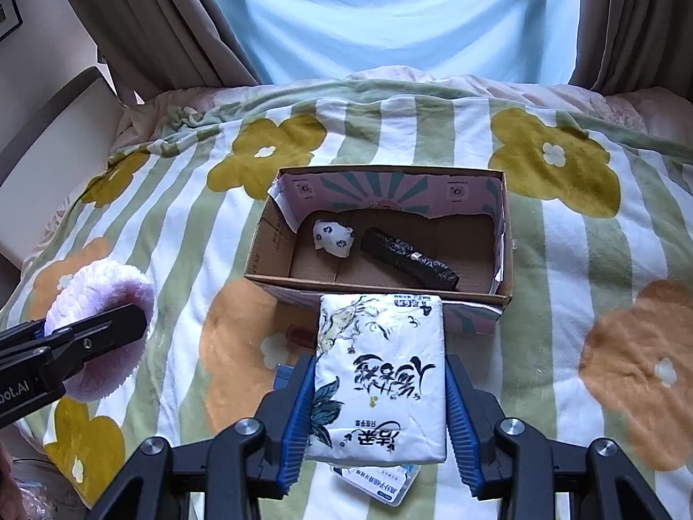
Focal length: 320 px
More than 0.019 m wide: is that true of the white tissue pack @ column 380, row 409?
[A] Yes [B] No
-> A
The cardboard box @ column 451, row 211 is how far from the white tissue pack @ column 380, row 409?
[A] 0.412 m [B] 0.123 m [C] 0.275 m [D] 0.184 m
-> A
